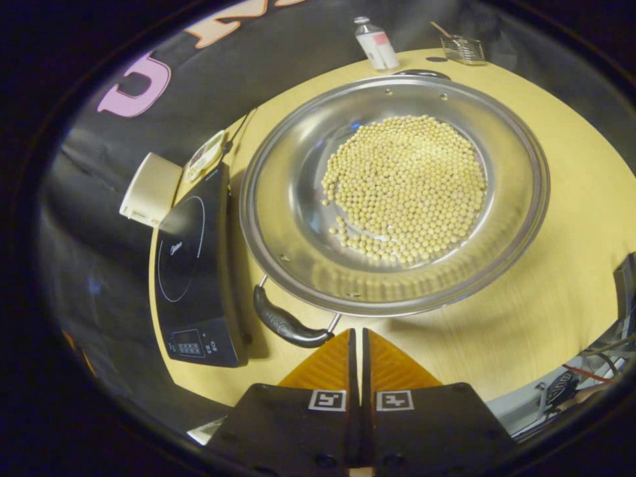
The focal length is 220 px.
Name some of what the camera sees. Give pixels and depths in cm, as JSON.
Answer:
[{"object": "black induction cooktop", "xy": [196, 265], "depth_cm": 28.1}, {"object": "steel pot", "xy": [305, 218], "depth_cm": 24.6}]

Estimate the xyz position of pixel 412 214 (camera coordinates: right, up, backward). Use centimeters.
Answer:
(9.2, 2.8, -19.2)

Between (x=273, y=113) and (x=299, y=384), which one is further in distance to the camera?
(x=273, y=113)

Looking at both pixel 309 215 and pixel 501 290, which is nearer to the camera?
pixel 501 290

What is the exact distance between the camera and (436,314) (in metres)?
0.16

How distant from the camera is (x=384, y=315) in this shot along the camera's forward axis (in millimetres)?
126

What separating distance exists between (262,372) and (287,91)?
2.399 ft

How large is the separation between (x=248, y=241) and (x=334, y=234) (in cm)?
9.1

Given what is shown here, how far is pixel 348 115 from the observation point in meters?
0.24

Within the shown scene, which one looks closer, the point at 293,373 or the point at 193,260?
the point at 293,373

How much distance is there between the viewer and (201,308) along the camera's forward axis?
0.819ft

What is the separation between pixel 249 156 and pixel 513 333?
53.1 cm

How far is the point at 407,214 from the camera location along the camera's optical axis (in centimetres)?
19.5

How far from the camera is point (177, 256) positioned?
32.6 centimetres

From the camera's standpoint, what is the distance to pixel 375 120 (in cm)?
23.9

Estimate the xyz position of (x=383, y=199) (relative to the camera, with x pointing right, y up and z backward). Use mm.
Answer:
(67, 47, -212)

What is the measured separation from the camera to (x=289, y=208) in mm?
251

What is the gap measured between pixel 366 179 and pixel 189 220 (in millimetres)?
309
